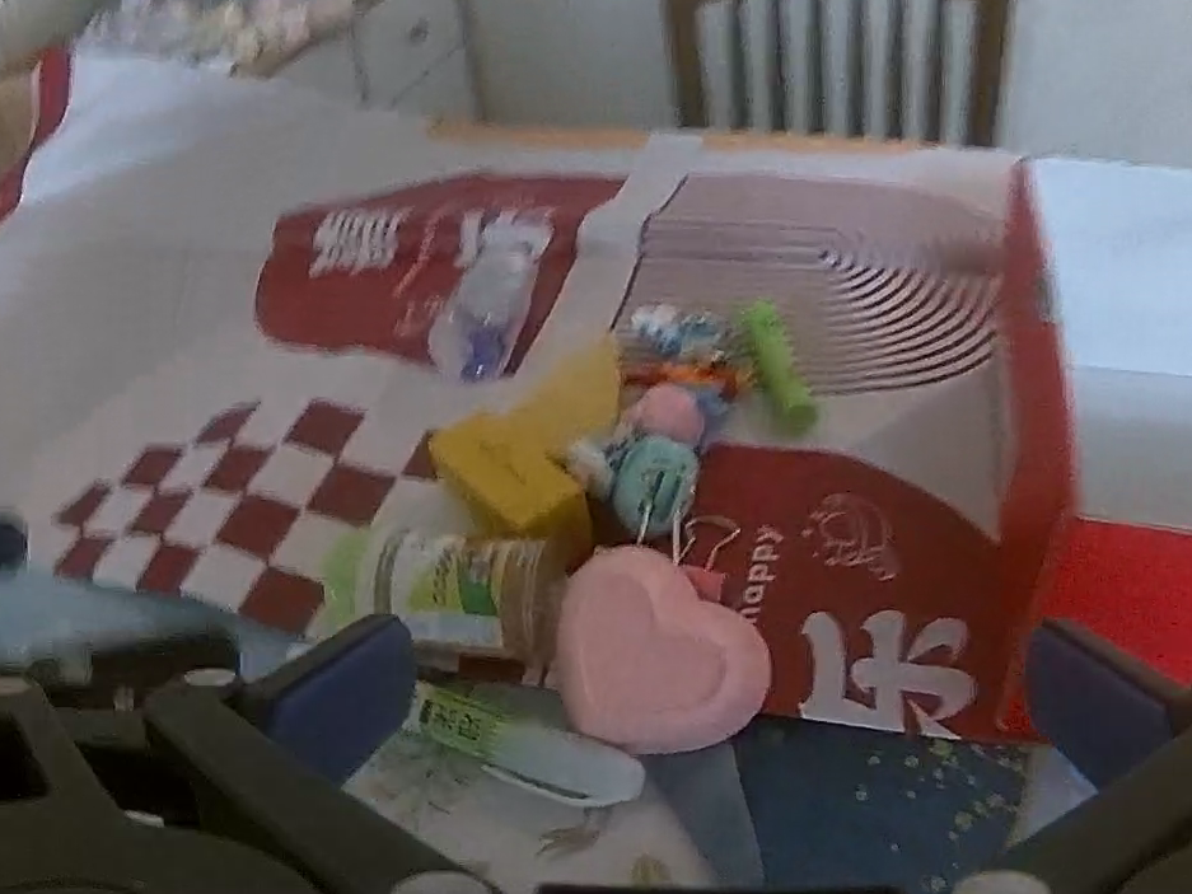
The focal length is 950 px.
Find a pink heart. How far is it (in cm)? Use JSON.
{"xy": [663, 669], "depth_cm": 28.8}
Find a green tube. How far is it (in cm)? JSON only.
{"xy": [761, 324], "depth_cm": 45.3}
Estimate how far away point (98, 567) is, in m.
0.36
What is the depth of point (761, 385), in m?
0.43
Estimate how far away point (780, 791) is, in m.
0.29
